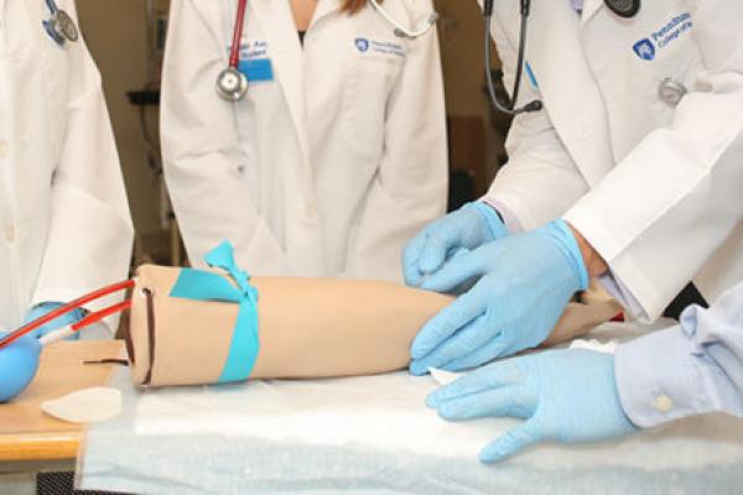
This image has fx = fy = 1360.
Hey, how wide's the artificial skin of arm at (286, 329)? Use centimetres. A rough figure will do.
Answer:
11 centimetres
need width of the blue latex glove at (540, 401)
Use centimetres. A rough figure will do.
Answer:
9 centimetres
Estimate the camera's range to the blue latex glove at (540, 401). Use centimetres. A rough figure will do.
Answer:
135 centimetres
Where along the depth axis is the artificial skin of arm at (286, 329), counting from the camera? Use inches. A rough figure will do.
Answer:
57 inches
